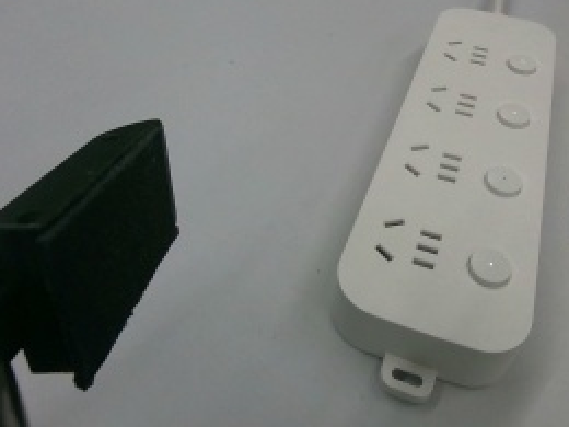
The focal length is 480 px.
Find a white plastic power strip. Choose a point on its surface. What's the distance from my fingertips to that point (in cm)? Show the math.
Where the fingertips would meet: pixel (383, 172), depth: about 11.2 cm
White plastic power strip: pixel (432, 312), depth: about 15.7 cm
Forward = object depth - fingertip depth = 15.7 - 11.2 = 4.5 cm
Right of the fingertips: about 2.0 cm
Down from the fingertips: about 4.7 cm
Total distance = sqrt(forward^2 + right^2 + down^2) = sqrt(4.5^2 + 2.0^2 + 4.7^2) = 6.8 cm
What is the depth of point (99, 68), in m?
0.292
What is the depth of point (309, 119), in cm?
26.4
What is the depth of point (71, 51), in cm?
30.5
